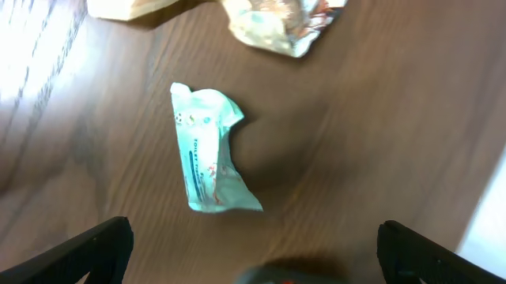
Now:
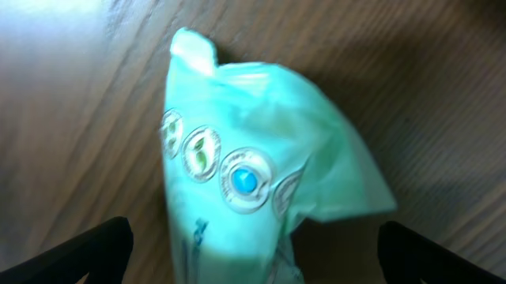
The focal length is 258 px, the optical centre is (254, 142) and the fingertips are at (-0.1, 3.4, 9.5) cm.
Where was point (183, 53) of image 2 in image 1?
[176, 91]
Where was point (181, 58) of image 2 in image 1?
[176, 93]
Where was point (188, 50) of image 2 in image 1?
[178, 90]
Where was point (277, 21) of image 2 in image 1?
[209, 76]
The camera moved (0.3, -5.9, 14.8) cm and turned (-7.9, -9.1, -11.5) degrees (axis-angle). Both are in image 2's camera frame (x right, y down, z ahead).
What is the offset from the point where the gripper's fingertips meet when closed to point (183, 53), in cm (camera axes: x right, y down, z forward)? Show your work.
Match in image 1: (176, 91)
Lens distortion: small
Without the rotation = (176, 91) rotated by (7.9, 9.1, 11.5) degrees = (232, 44)
Parallax in x = 232 − 183 = 49 px
Pixels from centre = 232 − 254 = -22 px
Depth = (focal length × move right − pixels from centre × move ahead) / parallax = (258 × 0.3 − (-22) × 14.8) / 49 = (77.4 − (-325.6)) / 49 = 403 / 49 = 8.2 cm
Right of the camera = (x − centre x) × depth / focal length = (183 − 254) × 8.2 / 258 = -2.3 cm
Down from the camera = (y − centre y) × depth / focal length = (53 − 142) × 8.2 / 258 = -2.8 cm
From the fingertips = (right, down, depth) − fingertips = (-2.3, -2.8, 8.2) − (-0.1, 3.4, 9.5) = (-2.2, -6.2, -1.3) cm
Between the fingers? no
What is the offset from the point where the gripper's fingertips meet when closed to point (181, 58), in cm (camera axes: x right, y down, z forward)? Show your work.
Match in image 1: (176, 93)
Lens distortion: small
Without the rotation = (176, 93) rotated by (7.9, 9.1, 11.5) degrees = (231, 46)
Parallax in x = 231 − 181 = 50 px
Pixels from centre = 231 − 254 = -23 px
Depth = (focal length × move right − pixels from centre × move ahead) / parallax = (258 × 0.3 − (-23) × 14.8) / 50 = (77.4 − (-340.4)) / 50 = 417.8 / 50 = 8.4 cm
Right of the camera = (x − centre x) × depth / focal length = (181 − 254) × 8.4 / 258 = -2.4 cm
Down from the camera = (y − centre y) × depth / focal length = (58 − 142) × 8.4 / 258 = -2.7 cm
From the fingertips = (right, down, depth) − fingertips = (-2.4, -2.7, 8.4) − (-0.1, 3.4, 9.5) = (-2.3, -6.1, -1.1) cm
Between the fingers? no
